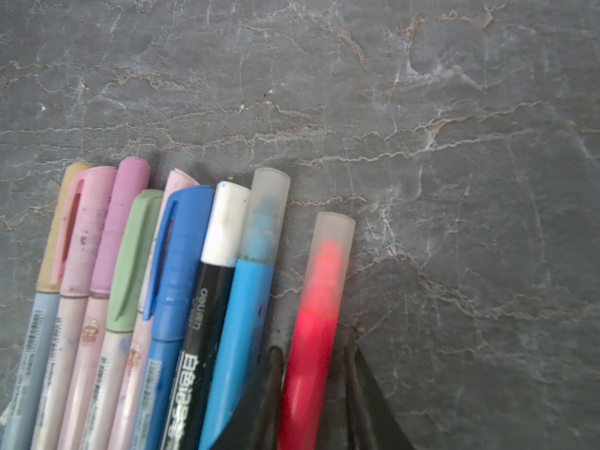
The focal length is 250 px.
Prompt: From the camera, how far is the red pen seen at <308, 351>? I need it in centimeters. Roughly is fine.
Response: 8 centimeters

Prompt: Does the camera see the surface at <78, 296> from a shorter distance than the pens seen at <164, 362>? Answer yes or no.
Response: No

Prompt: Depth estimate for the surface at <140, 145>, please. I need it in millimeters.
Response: 131 millimeters

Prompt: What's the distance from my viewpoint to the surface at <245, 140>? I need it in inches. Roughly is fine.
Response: 5 inches

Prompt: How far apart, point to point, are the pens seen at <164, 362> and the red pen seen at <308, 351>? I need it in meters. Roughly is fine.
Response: 0.05 meters

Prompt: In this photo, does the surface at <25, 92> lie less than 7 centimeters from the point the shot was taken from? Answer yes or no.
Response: No

